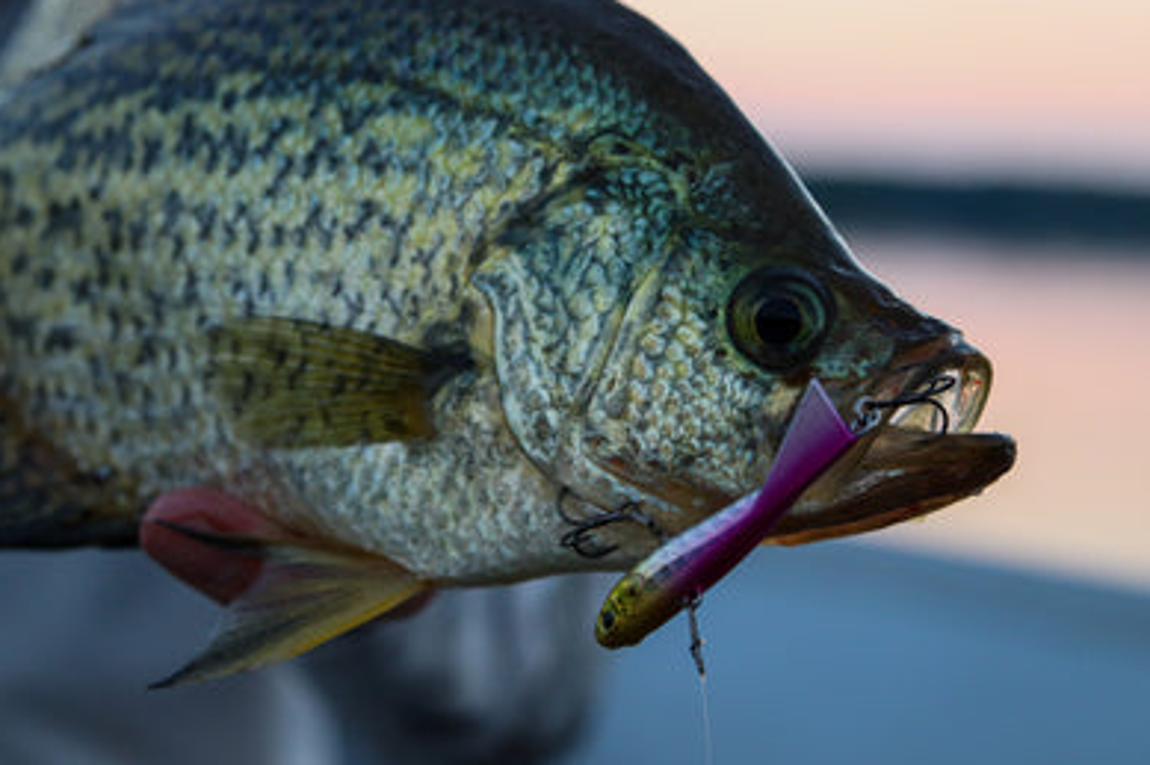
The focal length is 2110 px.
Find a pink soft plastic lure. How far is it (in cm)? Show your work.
Pixel: (725, 530)
Endpoints: (604, 645), (841, 417)
Span in pixels = √((841 − 604)² + (645 − 417)²) = 329 px
True span ≈ 4.8 cm
Depth = focal length × true span / span in pixels = 2110 × 4.8 / 329 = 30.8 cm
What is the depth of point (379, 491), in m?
0.348
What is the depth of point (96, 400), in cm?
37.2
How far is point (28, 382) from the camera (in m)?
0.383
